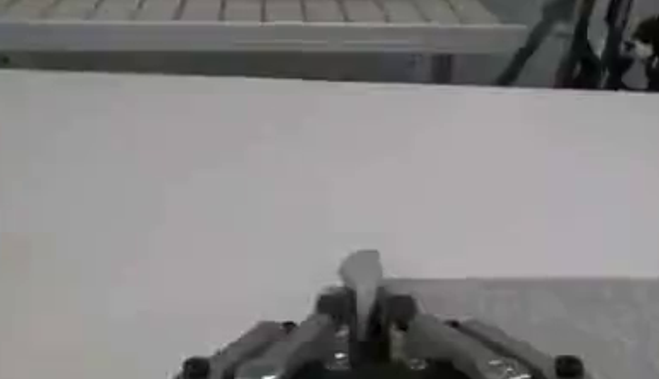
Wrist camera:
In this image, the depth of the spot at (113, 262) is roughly 9.7 inches.
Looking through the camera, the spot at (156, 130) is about 13.7 inches away.
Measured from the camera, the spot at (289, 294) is 9.3 inches away.
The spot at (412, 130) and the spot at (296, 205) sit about 4.6 inches from each other.
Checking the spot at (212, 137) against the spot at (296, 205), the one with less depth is the spot at (296, 205).
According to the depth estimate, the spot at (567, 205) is 12.0 inches from the camera.
